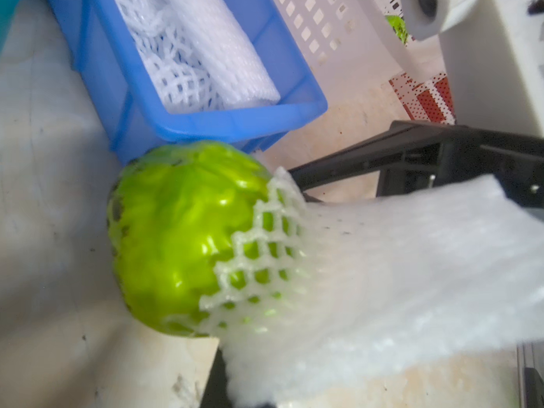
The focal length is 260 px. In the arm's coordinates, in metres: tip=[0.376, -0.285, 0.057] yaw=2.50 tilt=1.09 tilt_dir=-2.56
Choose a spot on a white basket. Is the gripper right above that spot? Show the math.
White basket: pixel (353, 51)
Going straight down, the gripper lands at: (184, 357)
Gap right in the picture ≈ 0.067 m
Gap up in the picture ≈ 0.171 m
Picture right, in the arm's axes = (cos(yaw), sin(yaw)) = (cos(2.50), sin(2.50)) = (-0.801, 0.598)
Picture up, in the arm's axes = (-sin(yaw), cos(yaw)) = (-0.598, -0.801)
Move = gap right × picture right + gap up × picture up = 0.067 × (-0.801, 0.598) + 0.171 × (-0.598, -0.801) = (-0.156, -0.097) m
New position = tip + move = (0.376, -0.285) + (-0.156, -0.097) = (0.220, -0.382) m
Length of the move = √((-0.156)² + (-0.097)²) = 0.184 m
Lined up (within 0.02 m)? 0.184 ≥ 0.02, so no
